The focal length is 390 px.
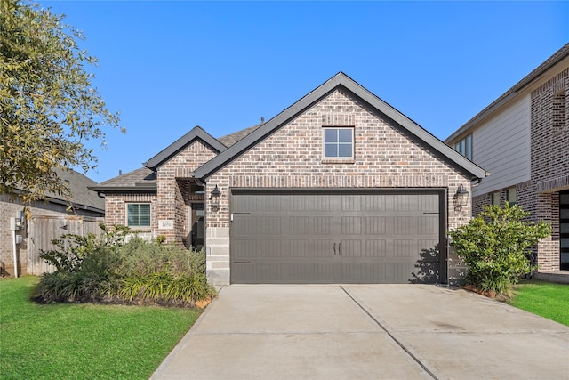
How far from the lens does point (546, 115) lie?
12.0 metres

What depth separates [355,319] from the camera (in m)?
6.88

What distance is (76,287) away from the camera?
8.05 metres

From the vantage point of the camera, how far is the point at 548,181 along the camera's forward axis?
11.8 m

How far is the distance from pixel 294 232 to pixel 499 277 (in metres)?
5.08

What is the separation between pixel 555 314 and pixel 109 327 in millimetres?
8155

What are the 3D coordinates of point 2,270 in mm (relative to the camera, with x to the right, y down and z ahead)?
(-8618, 2470, 11789)

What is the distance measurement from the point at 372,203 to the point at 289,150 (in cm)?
274

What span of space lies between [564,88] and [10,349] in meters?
14.2

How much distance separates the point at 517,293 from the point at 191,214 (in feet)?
34.8

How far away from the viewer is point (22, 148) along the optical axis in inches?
176

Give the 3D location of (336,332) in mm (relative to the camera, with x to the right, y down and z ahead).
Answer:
(820, 2243, 6090)

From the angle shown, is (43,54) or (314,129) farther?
(314,129)

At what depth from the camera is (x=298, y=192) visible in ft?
35.3

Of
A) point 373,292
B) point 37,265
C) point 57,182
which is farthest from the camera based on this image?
point 37,265

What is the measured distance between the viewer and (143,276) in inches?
328

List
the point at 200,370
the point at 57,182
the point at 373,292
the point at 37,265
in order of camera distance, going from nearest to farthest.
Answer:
the point at 200,370 < the point at 57,182 < the point at 373,292 < the point at 37,265

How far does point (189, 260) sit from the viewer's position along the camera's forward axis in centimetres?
947

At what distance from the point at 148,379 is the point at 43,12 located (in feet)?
16.2

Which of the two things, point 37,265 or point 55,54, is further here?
point 37,265

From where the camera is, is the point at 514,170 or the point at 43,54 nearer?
the point at 43,54

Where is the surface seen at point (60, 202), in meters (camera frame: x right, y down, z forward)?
(-9.48, 0.53, 16.38)

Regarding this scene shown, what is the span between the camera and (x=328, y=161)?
1059 centimetres
